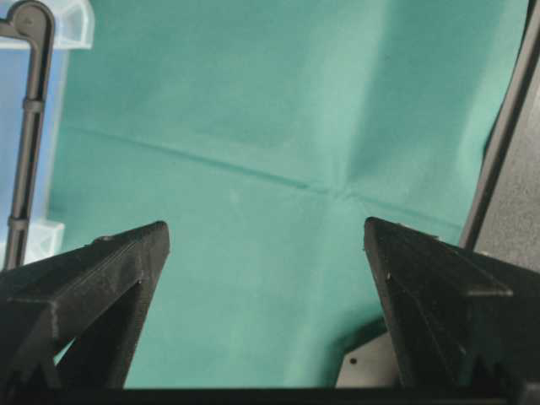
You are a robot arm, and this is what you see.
Input: Range to the spot at pixel 29,128? I need it in centimetres.
Output: 26.8
Input: From this vantage point, how far off is the spot at pixel 350,62? I need it in centimetres.
Output: 36.4
Input: Between the spot at pixel 131,328 and the spot at pixel 302,40, what's closest to the camera?
Output: spot at pixel 131,328
Input: The spot at pixel 39,173 — depth? I need it in centimetres.
Output: 37.5
